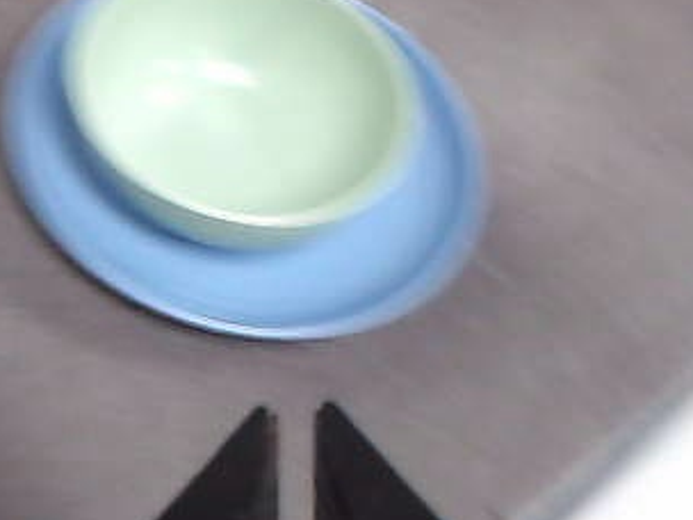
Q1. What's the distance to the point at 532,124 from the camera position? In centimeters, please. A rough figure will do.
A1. about 51 centimetres

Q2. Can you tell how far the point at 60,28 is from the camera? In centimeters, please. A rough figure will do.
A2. about 45 centimetres

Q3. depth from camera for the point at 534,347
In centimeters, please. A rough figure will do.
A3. about 44 centimetres

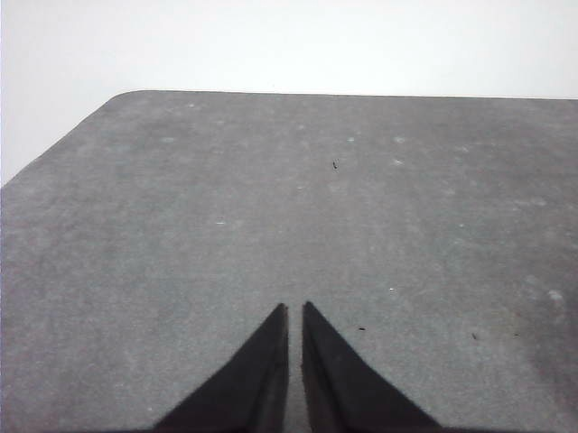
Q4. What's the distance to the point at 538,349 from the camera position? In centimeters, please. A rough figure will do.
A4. about 26 centimetres

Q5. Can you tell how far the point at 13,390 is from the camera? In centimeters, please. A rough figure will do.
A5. about 22 centimetres

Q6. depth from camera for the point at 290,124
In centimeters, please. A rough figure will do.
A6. about 58 centimetres

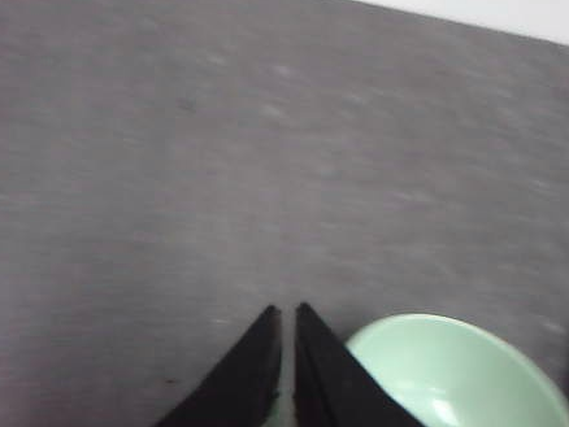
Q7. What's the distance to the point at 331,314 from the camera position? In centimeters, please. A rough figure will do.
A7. about 38 centimetres

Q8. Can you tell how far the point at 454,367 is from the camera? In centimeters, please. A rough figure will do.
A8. about 34 centimetres

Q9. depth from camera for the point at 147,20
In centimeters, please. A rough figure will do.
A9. about 56 centimetres

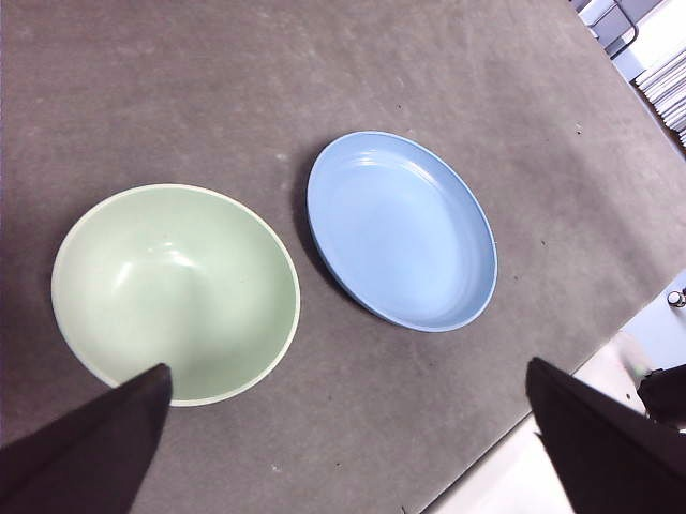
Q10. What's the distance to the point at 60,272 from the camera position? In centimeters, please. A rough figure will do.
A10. about 25 centimetres

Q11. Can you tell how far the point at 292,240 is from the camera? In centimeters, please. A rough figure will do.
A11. about 39 centimetres

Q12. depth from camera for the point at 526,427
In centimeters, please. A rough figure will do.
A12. about 43 centimetres

